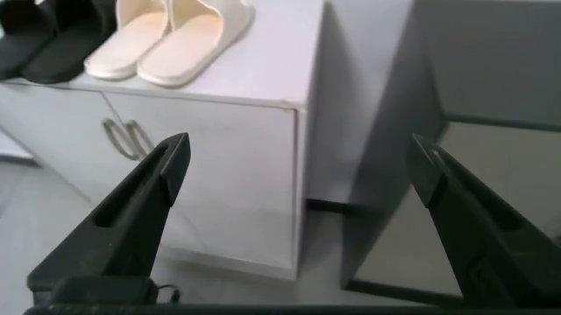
Is it more than 30 cm from the camera to the point at [197, 140]?

Yes.

Is it more than 170 cm from the camera to the point at [29, 259]?

No.

Is it more than 100 cm from the camera to the point at [211, 289]?

No.

Is it more than 200 cm from the camera to the point at [327, 258]?

No.

Is it more than 40 cm from the camera to the point at [503, 112]?

No.

